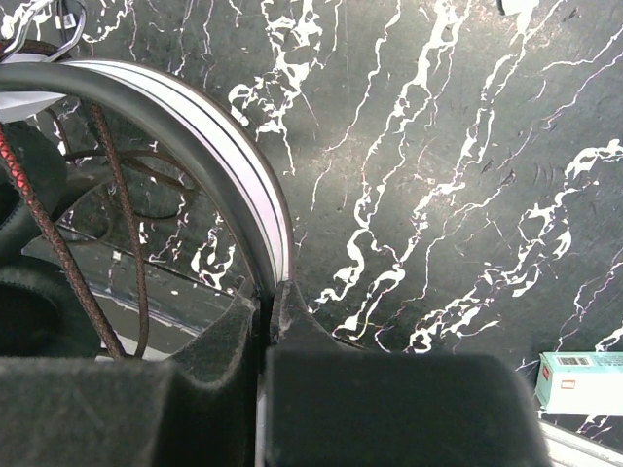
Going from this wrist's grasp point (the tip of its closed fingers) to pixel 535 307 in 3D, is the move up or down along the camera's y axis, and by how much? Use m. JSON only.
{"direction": "down", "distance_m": 0.053}

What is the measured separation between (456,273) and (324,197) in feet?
0.48

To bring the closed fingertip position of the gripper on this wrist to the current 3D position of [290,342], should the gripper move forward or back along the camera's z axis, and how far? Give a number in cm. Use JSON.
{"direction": "back", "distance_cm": 6.2}

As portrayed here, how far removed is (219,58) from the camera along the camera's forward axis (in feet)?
1.15

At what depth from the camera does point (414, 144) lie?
36.3 cm

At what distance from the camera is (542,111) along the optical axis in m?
0.34

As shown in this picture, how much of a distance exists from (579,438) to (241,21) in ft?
1.84

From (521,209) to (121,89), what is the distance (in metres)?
0.35

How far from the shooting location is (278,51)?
343 millimetres

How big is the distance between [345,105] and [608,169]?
0.22 metres

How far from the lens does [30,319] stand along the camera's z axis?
0.646 feet

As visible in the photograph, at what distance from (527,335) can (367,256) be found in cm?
18.2

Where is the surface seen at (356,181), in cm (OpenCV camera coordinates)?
(4.0, -4.7, 38.5)

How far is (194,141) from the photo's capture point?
11.6 cm

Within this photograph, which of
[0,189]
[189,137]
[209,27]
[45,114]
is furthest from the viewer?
[45,114]

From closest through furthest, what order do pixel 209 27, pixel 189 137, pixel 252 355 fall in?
pixel 252 355, pixel 189 137, pixel 209 27

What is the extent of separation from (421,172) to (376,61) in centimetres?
10.1

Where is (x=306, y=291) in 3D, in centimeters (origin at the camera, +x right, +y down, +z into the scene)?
(-0.6, 6.1, 44.5)

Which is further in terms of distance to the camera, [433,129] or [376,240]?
[376,240]

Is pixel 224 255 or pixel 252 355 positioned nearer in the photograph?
pixel 252 355

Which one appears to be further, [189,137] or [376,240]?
[376,240]

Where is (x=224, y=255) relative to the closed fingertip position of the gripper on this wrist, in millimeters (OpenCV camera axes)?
(-77, 4, 290)

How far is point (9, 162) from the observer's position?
0.420 ft

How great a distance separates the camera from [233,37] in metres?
0.34

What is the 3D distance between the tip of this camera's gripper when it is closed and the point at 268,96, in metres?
0.25

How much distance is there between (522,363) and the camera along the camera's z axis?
0.44m

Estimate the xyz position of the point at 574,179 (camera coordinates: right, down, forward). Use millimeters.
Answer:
(218, -45, 359)
